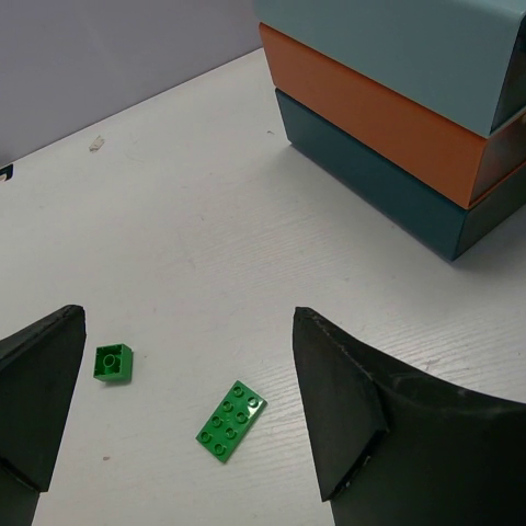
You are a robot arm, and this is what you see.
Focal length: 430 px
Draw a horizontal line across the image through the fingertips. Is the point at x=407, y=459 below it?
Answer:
yes
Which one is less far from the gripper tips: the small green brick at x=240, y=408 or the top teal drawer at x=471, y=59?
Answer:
the top teal drawer
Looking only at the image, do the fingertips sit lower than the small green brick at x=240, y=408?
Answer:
no
